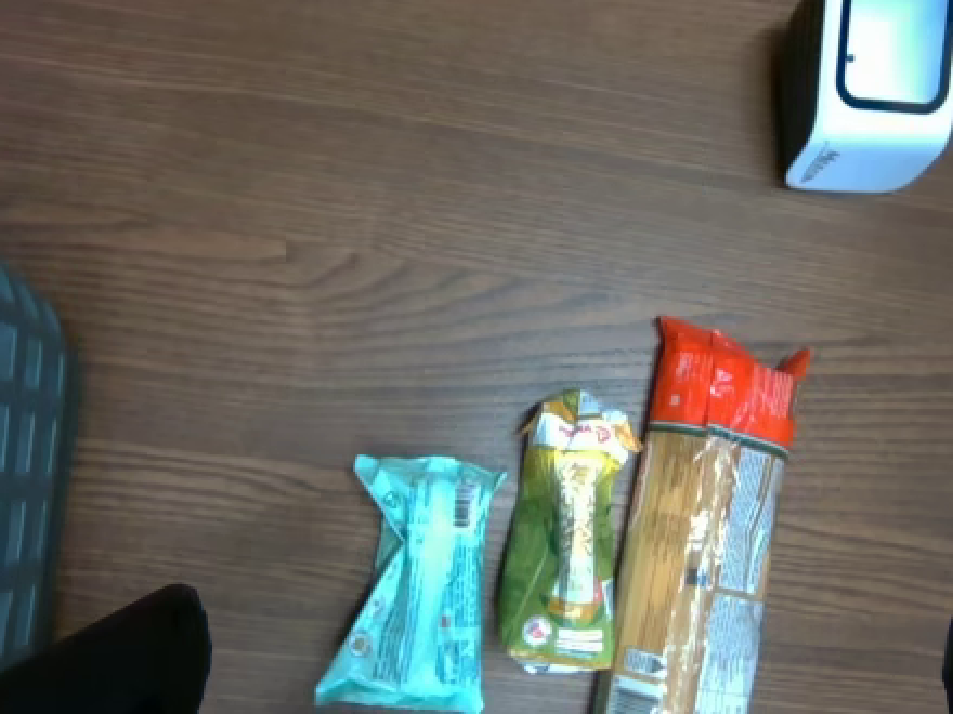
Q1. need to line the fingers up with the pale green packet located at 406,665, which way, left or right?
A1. Left, judging by the image.

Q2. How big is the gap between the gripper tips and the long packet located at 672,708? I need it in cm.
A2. 29.0 cm from the fingertips.

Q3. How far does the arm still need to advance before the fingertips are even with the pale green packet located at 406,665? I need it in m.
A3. About 0.172 m.

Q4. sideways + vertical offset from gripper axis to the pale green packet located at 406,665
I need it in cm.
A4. Move 7.7 cm to the left and 20.1 cm down.

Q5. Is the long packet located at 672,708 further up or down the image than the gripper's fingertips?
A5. The long packet located at 672,708 is further down in the image.

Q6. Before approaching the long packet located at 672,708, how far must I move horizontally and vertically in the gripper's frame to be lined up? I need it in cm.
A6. The in-plane displacement from the gripper axis to the long packet located at 672,708 amounts to 5.3 cm to the right and 22.9 cm down.

